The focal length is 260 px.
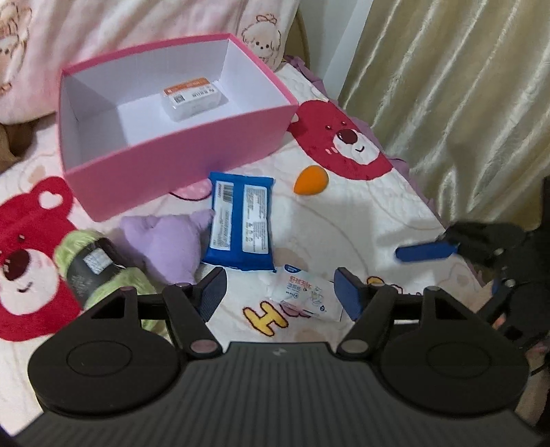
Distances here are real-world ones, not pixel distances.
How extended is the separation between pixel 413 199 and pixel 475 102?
0.390 metres

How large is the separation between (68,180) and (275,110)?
237 millimetres

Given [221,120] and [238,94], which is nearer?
[221,120]

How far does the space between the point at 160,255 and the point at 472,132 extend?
0.755 metres

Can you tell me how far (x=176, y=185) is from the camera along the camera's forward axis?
300mm

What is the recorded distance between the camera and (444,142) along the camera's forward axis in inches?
23.80

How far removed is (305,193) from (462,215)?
0.552m

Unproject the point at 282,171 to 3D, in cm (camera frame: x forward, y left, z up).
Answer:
(37.0, -0.5, 6.2)

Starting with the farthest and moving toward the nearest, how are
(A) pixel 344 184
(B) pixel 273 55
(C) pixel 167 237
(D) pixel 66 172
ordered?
(B) pixel 273 55
(A) pixel 344 184
(C) pixel 167 237
(D) pixel 66 172

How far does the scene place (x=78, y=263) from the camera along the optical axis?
0.559 feet

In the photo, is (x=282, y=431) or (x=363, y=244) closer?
(x=282, y=431)

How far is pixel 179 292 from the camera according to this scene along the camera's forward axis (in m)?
0.087

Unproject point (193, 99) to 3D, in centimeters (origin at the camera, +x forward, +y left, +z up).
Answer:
(34.9, 13.0, 17.5)

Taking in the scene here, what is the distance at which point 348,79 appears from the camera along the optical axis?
26.88 inches

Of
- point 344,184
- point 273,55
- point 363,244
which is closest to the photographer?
point 363,244

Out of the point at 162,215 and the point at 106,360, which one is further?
the point at 162,215

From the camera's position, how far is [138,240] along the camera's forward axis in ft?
0.779

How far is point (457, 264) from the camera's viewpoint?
376mm

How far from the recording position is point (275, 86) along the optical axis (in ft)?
1.050

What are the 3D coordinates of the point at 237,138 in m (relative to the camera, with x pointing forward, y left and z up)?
(0.291, 0.048, 0.089)

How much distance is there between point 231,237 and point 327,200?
6.10 inches

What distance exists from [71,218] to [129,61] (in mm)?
237

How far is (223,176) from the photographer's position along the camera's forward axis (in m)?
0.321
